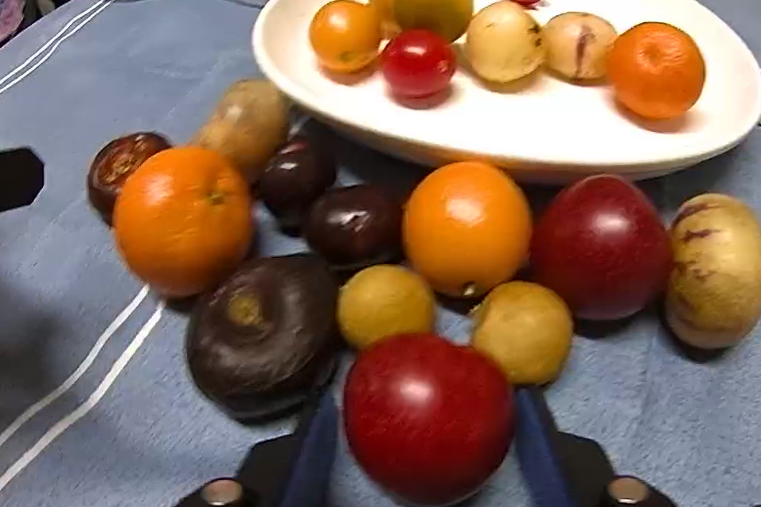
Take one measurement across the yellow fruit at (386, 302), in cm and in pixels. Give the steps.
Real size ≈ 2.5 cm
Edge pixels: (337, 315), (431, 291)
Apparent size = sqrt((431 - 337)^2 + (315 - 291)^2) = 97 px
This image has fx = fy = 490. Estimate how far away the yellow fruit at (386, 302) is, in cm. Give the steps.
Distance = focal length * real size / apparent size = 490 * 2.5 / 97 = 12.6 cm
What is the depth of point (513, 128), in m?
0.194
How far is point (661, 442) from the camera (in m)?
0.119
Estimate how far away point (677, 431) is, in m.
0.120
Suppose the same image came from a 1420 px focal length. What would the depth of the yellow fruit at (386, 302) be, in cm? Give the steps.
Distance = focal length * real size / apparent size = 1420 * 2.5 / 97 = 36.6 cm
